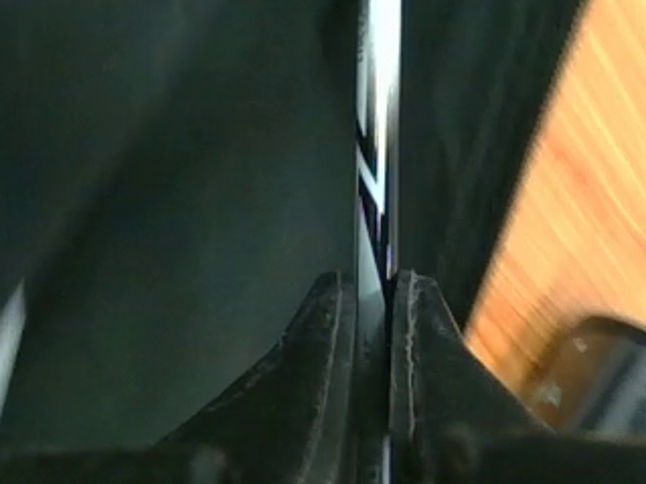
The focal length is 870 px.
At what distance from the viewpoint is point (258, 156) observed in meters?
0.294

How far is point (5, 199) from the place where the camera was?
0.848ft

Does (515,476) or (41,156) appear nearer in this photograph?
(515,476)

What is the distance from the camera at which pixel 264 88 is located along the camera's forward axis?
0.292 metres

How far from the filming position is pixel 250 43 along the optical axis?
0.944 feet

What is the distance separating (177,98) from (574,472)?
259mm

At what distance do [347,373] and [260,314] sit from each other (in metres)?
0.202

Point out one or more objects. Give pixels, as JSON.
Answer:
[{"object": "racket", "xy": [387, 118]}]

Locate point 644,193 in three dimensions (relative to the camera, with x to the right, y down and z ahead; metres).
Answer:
(0.156, -0.024, 0.410)

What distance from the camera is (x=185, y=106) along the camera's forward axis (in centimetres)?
28.1

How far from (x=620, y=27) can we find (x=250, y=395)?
35.2cm

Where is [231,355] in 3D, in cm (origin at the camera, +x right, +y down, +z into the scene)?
(-3.0, 3.8, 29.8)

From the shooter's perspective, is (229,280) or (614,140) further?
(614,140)

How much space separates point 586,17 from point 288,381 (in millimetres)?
329

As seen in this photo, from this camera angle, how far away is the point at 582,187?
1.267 feet

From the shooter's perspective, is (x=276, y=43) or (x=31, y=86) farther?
(x=276, y=43)

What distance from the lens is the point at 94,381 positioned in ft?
0.911

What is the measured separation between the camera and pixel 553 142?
1.229ft
